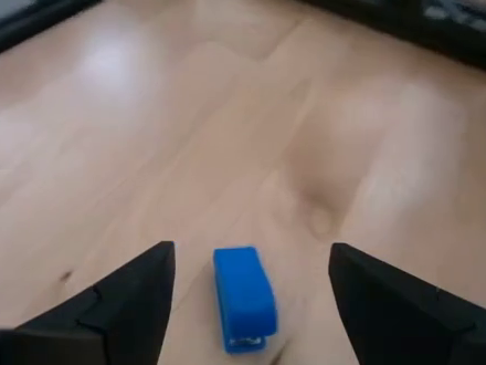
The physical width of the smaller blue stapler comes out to 0.8 inches.
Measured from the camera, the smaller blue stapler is 5.0 inches away.
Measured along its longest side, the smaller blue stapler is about 1.5 inches.
